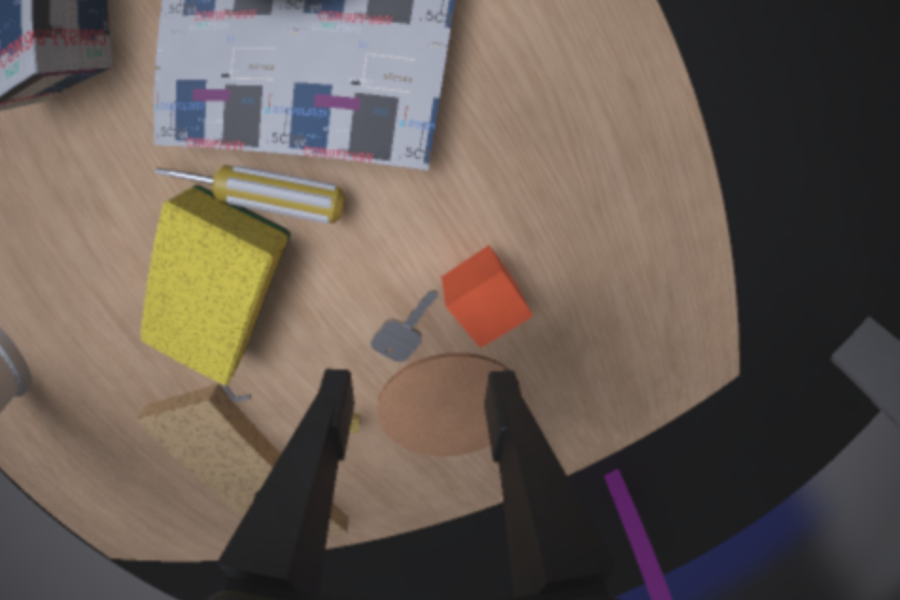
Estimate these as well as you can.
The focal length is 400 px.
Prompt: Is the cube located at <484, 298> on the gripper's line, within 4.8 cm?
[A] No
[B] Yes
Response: B

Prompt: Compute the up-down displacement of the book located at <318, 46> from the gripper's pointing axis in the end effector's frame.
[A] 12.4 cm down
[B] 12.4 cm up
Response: B

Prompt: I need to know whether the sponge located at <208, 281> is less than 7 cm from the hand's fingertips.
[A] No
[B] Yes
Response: A

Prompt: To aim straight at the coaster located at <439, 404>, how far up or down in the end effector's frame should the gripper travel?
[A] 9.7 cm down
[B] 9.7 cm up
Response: A

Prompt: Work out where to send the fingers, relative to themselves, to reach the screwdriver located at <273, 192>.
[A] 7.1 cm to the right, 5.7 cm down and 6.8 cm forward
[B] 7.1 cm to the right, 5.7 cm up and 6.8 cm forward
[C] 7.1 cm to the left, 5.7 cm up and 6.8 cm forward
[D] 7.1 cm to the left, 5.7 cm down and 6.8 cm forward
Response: C

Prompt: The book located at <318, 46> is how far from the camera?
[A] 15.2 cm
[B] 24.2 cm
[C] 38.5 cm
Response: A

